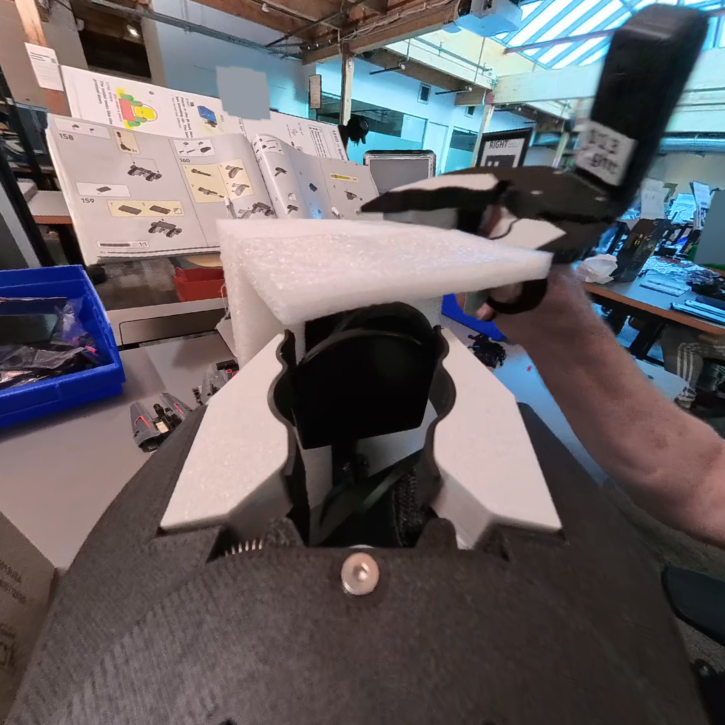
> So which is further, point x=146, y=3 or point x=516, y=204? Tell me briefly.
That would be point x=146, y=3.
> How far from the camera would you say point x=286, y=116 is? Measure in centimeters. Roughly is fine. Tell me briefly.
Point x=286, y=116 sits about 58 centimetres away.
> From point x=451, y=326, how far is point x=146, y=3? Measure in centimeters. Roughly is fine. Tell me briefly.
~770 centimetres
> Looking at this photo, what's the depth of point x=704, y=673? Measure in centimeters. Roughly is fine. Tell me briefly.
Close to 32 centimetres.
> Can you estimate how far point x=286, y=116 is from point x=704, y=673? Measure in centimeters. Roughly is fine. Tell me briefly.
Around 98 centimetres.
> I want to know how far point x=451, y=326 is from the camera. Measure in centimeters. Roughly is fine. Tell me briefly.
Depth: 75 centimetres.
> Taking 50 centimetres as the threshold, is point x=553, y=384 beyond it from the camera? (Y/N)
N
